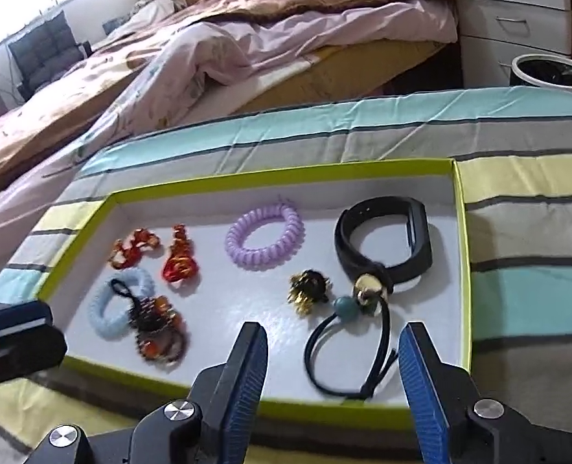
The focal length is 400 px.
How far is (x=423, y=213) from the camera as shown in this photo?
0.697 ft

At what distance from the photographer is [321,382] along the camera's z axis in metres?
0.18

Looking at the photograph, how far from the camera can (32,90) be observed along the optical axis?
6.777ft

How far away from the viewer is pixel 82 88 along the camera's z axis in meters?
1.24

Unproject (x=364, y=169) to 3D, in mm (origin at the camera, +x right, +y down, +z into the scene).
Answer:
(48, -39, 243)

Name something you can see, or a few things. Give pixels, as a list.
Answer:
- tray [463,254]

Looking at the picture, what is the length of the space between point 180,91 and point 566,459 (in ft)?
2.74

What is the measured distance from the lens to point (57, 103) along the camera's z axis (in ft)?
4.09

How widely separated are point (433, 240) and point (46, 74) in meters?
2.74

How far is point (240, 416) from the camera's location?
8.4 cm

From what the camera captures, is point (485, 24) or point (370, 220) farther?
point (485, 24)

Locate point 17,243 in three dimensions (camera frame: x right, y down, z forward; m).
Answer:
(-0.519, 0.021, 0.639)

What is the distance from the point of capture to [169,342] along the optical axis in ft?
0.70

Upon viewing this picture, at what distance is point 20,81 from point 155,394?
9.361 feet

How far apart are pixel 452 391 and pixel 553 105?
31.4 centimetres

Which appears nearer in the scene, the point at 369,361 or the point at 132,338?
the point at 369,361

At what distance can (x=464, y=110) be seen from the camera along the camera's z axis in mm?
308
